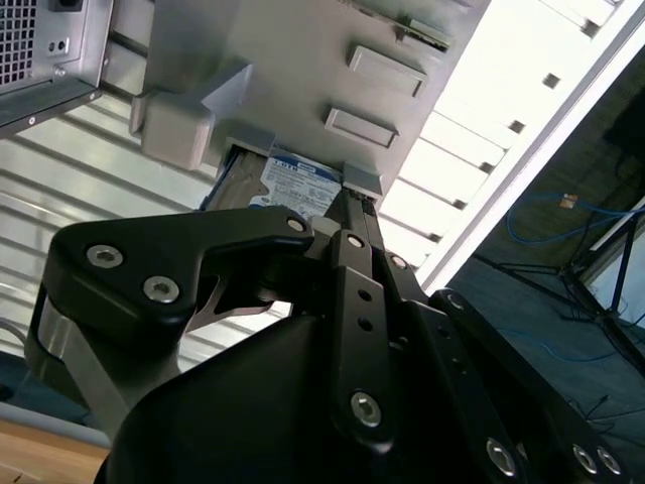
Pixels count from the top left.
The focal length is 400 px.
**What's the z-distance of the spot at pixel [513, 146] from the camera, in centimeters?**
33.1

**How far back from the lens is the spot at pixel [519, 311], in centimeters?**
143.2

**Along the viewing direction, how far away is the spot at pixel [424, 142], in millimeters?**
331

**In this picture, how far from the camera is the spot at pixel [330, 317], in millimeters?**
88

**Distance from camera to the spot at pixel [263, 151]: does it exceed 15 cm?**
Yep.

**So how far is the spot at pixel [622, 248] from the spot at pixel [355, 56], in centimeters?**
122.3

